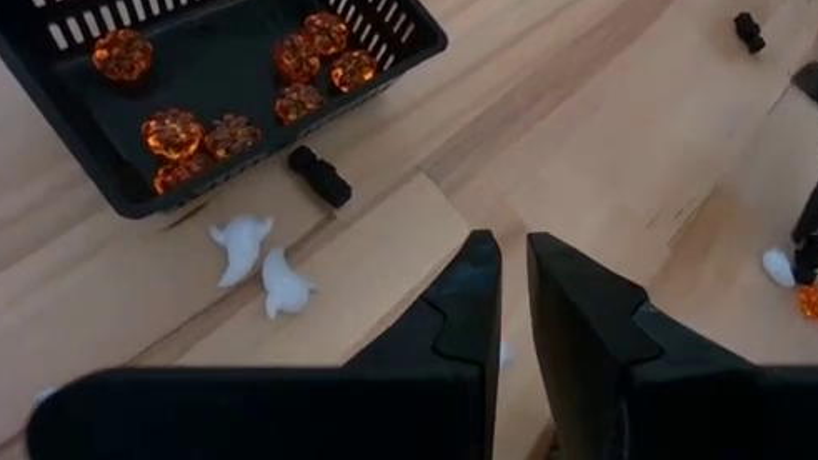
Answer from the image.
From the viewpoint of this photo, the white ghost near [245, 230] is 23.4 cm away.
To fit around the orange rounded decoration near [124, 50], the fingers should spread 2.3 cm.
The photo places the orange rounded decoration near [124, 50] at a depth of 24.1 cm.
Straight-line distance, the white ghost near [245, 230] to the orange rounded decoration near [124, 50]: 9.9 cm.
